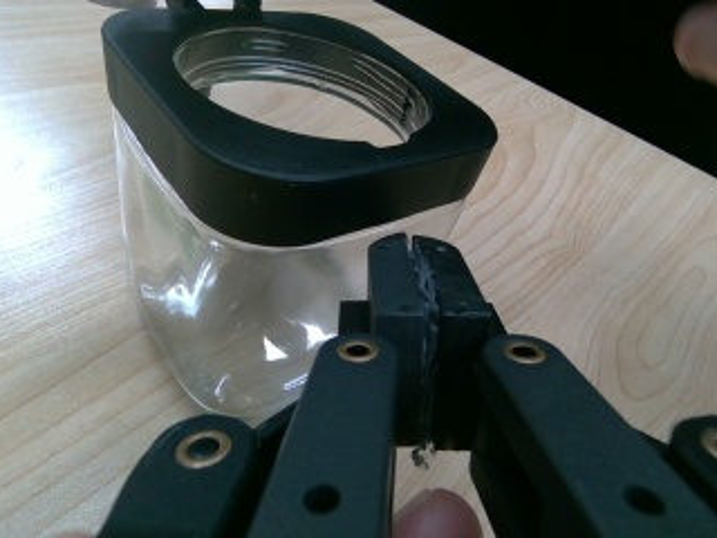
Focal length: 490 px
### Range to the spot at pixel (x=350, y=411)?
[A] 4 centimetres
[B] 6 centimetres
[B]

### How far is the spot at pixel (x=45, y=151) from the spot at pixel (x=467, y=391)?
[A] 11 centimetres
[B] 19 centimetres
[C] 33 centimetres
[B]

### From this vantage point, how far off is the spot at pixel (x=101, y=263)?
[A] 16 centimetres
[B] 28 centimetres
[A]

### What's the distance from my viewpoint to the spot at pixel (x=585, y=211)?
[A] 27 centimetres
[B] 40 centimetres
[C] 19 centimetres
[A]

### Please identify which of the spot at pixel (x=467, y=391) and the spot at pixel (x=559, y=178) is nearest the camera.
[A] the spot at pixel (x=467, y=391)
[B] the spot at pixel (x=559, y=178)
[A]

